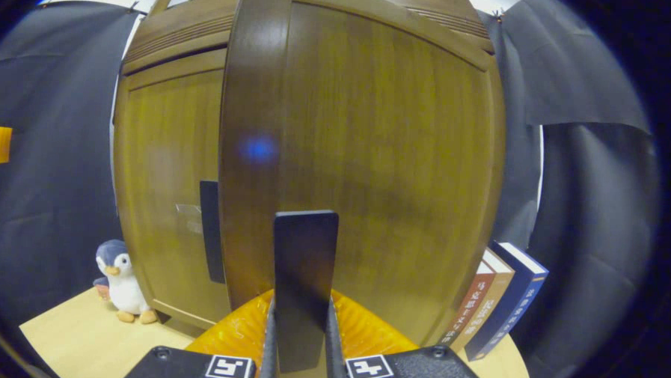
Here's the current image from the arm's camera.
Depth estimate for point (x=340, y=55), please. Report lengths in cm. approx. 12.3cm
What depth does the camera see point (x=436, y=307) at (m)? approx. 0.169m
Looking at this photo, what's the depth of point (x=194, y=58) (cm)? approx. 24.2cm
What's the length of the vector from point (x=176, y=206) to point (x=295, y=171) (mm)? approx. 253mm
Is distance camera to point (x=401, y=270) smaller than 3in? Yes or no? no
